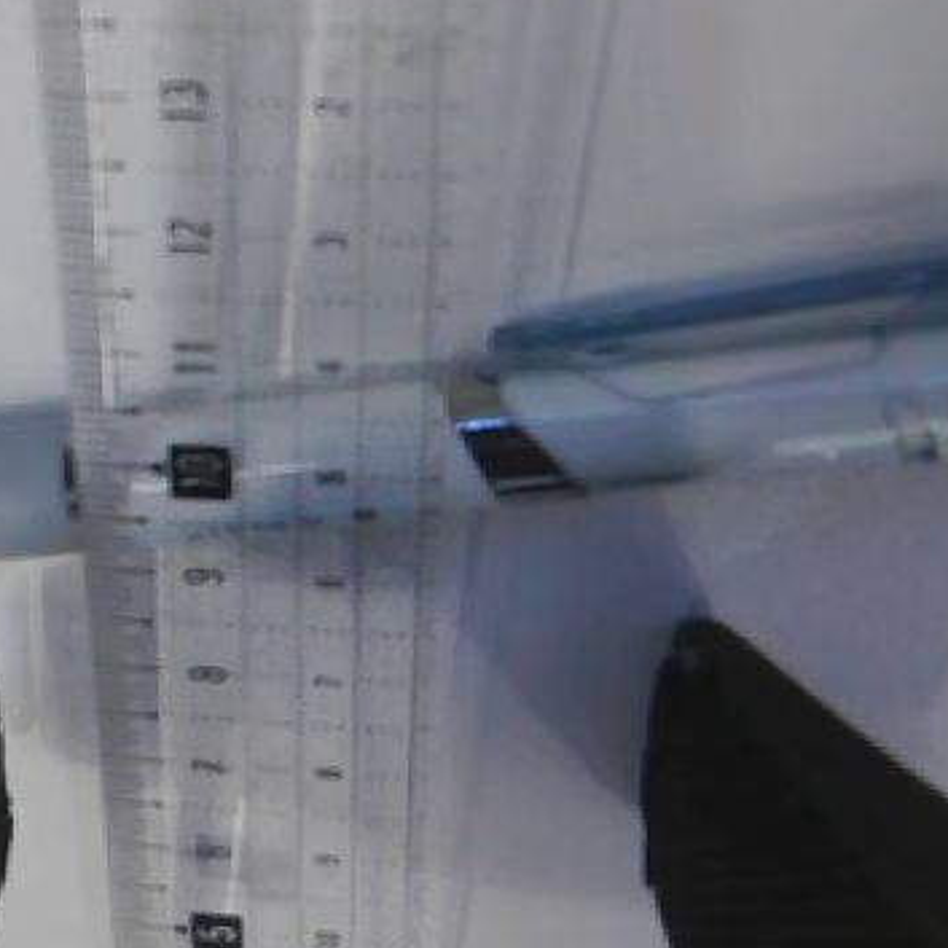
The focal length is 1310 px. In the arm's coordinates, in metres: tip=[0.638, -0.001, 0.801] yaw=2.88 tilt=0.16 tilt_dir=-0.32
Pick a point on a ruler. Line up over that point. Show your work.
Ruler: pixel (269, 46)
Where the gripper would land: (320, 662)
Error right in the picture ≈ -0.005 m
Error up in the picture ≈ 0.056 m
Picture right, in the arm's axes = (cos(yaw), sin(yaw)) = (cos(2.88), sin(2.88)) = (-0.966, 0.259)
Picture up, in the arm's axes = (-sin(yaw), cos(yaw)) = (-0.259, -0.966)
Move = error right · picture right + error up · picture up = -0.005 · (-0.966, 0.259) + 0.056 · (-0.259, -0.966) = (-0.010, -0.055) m
Target = tip + move = (0.638, -0.001) + (-0.010, -0.055) = (0.628, -0.056) m
Length of the move = √((-0.010)² + (-0.055)²) = 0.056 m
Already lined up (within 0.02 m)? 0.056 ≥ 0.02, so no
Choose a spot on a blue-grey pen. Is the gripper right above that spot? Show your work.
Blue-grey pen: pixel (933, 355)
Where the gripper would land: (320, 662)
Error right in the picture ≈ 0.047 m
Error up in the picture ≈ 0.034 m
Picture right, in the arm's axes = (cos(yaw), sin(yaw)) = (cos(2.88), sin(2.88)) = (-0.966, 0.259)
Picture up, in the arm's axes = (-sin(yaw), cos(yaw)) = (-0.259, -0.966)
Move = error right · picture right + error up · picture up = 0.047 · (-0.966, 0.259) + 0.034 · (-0.259, -0.966) = (-0.054, -0.021) m
Target = tip + move = (0.638, -0.001) + (-0.054, -0.021) = (0.584, -0.022) m
Length of the move = √((-0.054)² + (-0.021)²) = 0.058 m
Lined up (within 0.02 m)? 0.058 ≥ 0.02, so no
